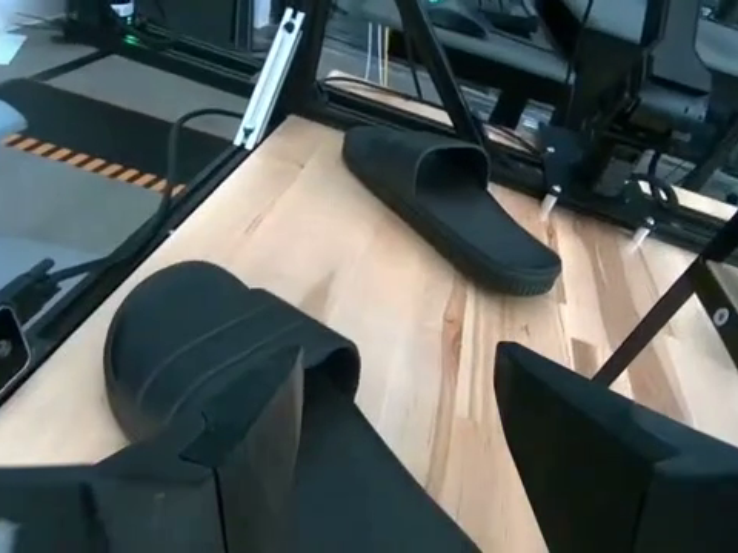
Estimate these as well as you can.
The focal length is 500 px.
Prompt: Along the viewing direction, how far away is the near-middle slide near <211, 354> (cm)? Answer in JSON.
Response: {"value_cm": 22.7}

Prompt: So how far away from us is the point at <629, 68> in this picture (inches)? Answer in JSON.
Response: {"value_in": 19.9}

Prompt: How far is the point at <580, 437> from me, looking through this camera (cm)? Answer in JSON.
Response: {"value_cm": 7.2}

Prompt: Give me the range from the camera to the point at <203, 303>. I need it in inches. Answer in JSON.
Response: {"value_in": 10.3}

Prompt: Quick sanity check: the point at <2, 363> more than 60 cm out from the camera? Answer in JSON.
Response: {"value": false}

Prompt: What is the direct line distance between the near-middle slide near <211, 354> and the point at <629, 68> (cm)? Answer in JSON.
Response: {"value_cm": 50.1}

